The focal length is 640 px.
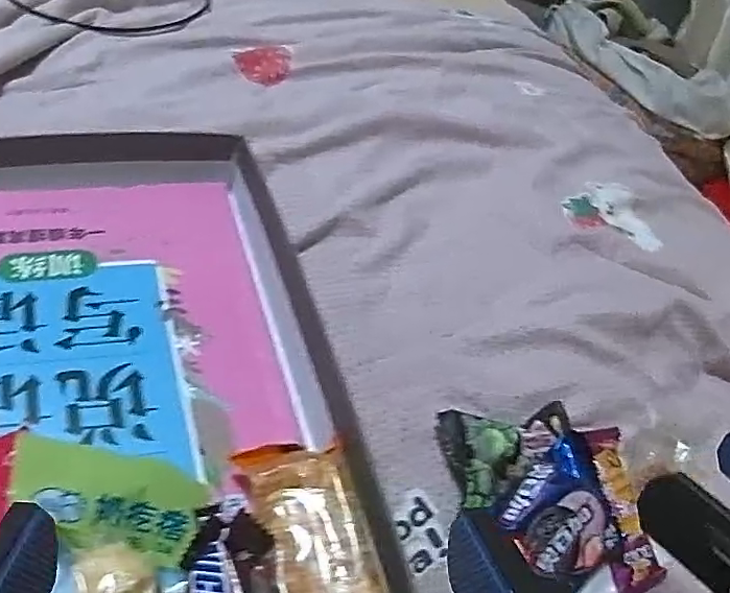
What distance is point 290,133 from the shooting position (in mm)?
427

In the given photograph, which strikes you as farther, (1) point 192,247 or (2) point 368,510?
(1) point 192,247

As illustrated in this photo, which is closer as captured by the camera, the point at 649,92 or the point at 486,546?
the point at 486,546

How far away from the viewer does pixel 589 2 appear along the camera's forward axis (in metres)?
1.550

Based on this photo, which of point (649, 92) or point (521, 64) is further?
point (649, 92)

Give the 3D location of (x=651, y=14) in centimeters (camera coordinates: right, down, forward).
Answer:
(86.1, -82.4, 163.1)

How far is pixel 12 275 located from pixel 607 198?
0.439 meters

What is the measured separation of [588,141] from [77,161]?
0.444 m

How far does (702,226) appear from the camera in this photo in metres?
0.542

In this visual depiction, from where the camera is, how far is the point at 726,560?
0.132 m

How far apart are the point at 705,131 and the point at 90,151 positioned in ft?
4.647

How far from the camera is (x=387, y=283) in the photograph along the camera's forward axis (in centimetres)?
36.3

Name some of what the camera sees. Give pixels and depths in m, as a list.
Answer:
- shallow grey cardboard tray [267,221]: 0.335 m

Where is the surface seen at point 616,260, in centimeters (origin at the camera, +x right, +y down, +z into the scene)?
(18.1, -2.8, 43.7)

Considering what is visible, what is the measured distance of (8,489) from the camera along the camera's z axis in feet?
0.626

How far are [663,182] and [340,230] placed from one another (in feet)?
1.205

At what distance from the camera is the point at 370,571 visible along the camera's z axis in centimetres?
21.7

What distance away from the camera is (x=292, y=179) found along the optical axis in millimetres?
400
